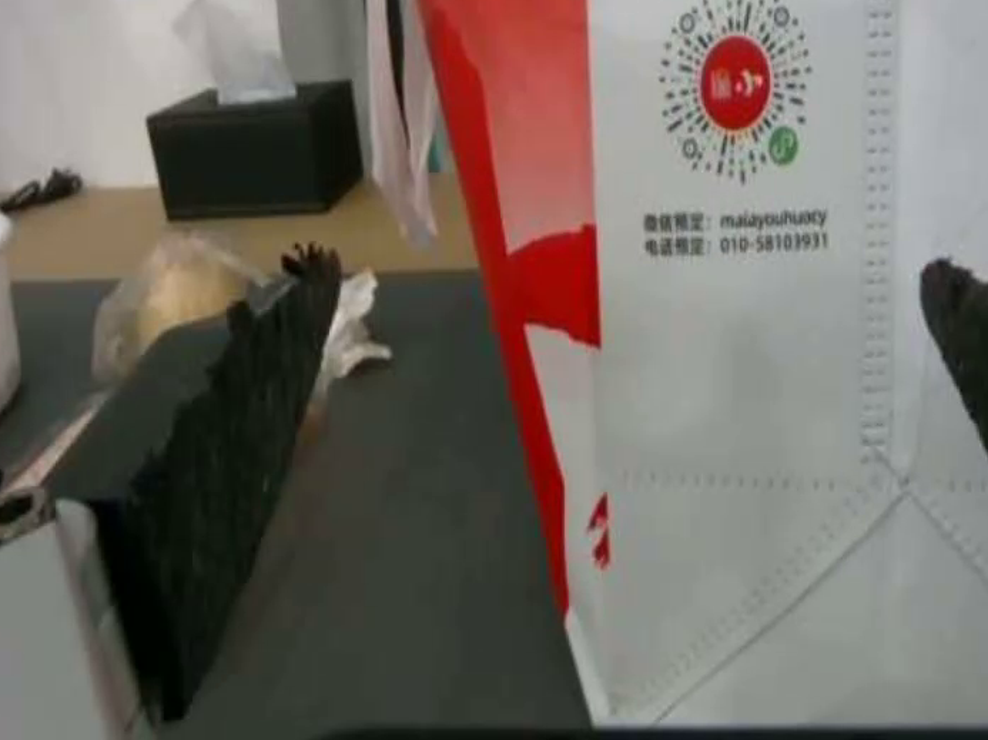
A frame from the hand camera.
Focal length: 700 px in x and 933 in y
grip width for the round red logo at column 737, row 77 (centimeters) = 2.1
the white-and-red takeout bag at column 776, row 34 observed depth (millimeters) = 210
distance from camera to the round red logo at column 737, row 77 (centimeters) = 21.4
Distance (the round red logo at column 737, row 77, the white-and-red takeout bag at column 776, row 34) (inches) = 0.6
